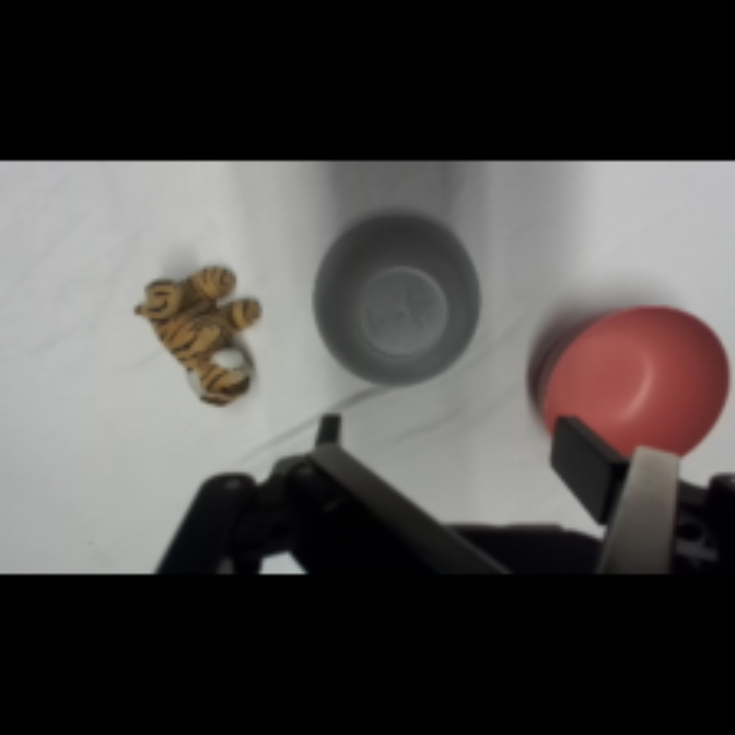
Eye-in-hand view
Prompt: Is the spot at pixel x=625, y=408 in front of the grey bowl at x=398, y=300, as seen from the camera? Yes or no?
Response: no

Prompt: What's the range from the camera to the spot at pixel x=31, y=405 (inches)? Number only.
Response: 17.8

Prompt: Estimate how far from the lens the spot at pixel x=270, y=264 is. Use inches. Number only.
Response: 16.2

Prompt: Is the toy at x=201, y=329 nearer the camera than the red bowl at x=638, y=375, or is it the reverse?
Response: toy

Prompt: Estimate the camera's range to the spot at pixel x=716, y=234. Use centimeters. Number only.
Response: 40.8

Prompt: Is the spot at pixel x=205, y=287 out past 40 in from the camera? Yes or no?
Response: no

